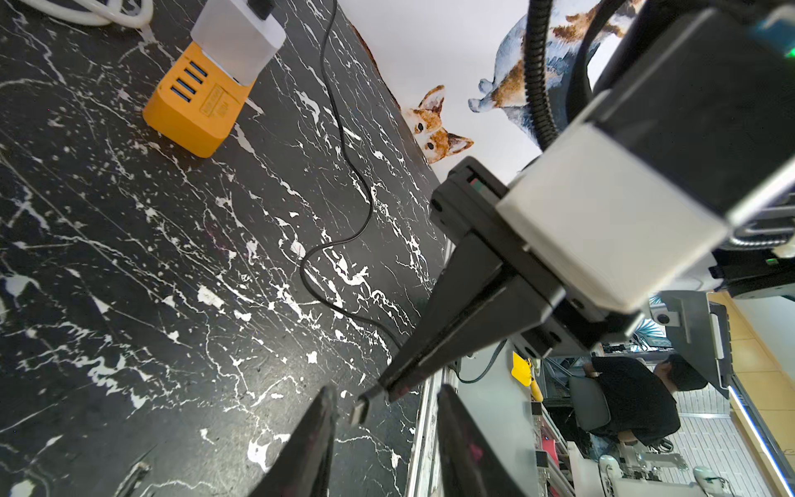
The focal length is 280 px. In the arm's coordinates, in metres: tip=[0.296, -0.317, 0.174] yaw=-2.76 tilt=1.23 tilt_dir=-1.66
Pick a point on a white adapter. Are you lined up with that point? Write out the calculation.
White adapter: pixel (239, 39)
Where the gripper would land if lowered vertically: (194, 407)
Error right in the image ~ -0.068 m (measured in the arm's xy plane; from this camera angle, the point appears right of the landing spot)
Error up in the image ~ 0.232 m
Image right, in the arm's axes = (cos(yaw), sin(yaw)) = (cos(-2.76), sin(-2.76)) = (-0.928, -0.372)
Image up, in the arm's axes = (-sin(yaw), cos(yaw)) = (0.372, -0.928)
Move = error right * image right + error up * image up = -0.068 * (-0.928, -0.372) + 0.232 * (0.372, -0.928) = (0.149, -0.190) m
Target = tip + move = (0.296, -0.317) + (0.149, -0.190) = (0.445, -0.507) m
Length of the move = sqrt(0.149**2 + (-0.190)**2) = 0.241 m
Lined up (within 0.02 m)? 0.241 >= 0.02, so no
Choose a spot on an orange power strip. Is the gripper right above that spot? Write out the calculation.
Orange power strip: pixel (193, 108)
Where the gripper would land if lowered vertically: (194, 407)
Error right in the image ~ -0.070 m
Error up in the image ~ 0.179 m
Image right, in the arm's axes = (cos(yaw), sin(yaw)) = (cos(-2.76), sin(-2.76)) = (-0.928, -0.372)
Image up, in the arm's axes = (-sin(yaw), cos(yaw)) = (0.372, -0.928)
Move = error right * image right + error up * image up = -0.070 * (-0.928, -0.372) + 0.179 * (0.372, -0.928) = (0.132, -0.140) m
Target = tip + move = (0.296, -0.317) + (0.132, -0.140) = (0.428, -0.457) m
Length of the move = sqrt(0.132**2 + (-0.140)**2) = 0.192 m
Lined up (within 0.02 m)? 0.192 >= 0.02, so no
